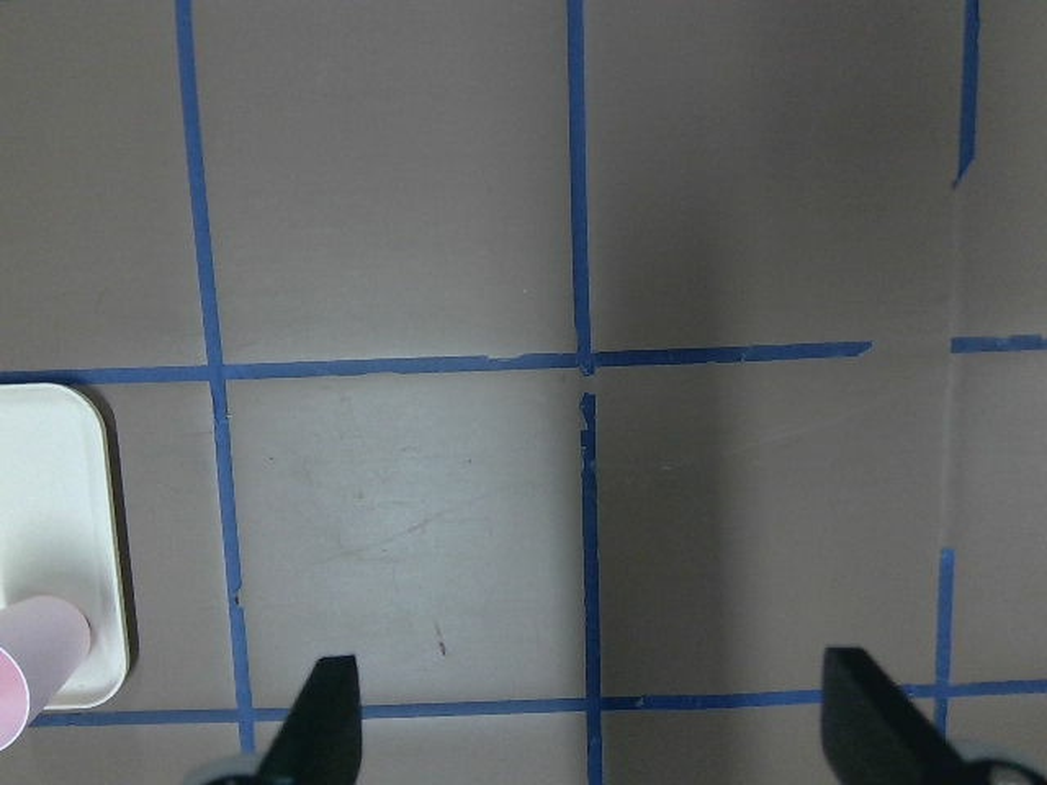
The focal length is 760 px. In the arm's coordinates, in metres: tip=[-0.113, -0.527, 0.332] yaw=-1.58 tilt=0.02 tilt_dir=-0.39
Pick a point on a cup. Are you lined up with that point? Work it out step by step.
Cup: at (44, 633)
Going straight down, the gripper lands at: (546, 436)
Offset right in the image: about -0.313 m
Offset up in the image: about -0.110 m
Image right, in the arm's axes = (cos(yaw), sin(yaw)) = (cos(-1.58), sin(-1.58)) = (-0.009, -1.000)
Image up, in the arm's axes = (-sin(yaw), cos(yaw)) = (1.000, -0.009)
Move = offset right * image right + offset up * image up = -0.313 * (-0.009, -1.000) + (-0.110) * (1.000, -0.009) = (-0.107, 0.314) m
Goal = tip + move = (-0.113, -0.527) + (-0.107, 0.314) = (-0.220, -0.213) m
Length of the move = sqrt((-0.107)^2 + 0.314^2) = 0.332 m
Lined up (within 0.02 m)? 0.332 >= 0.02, so no
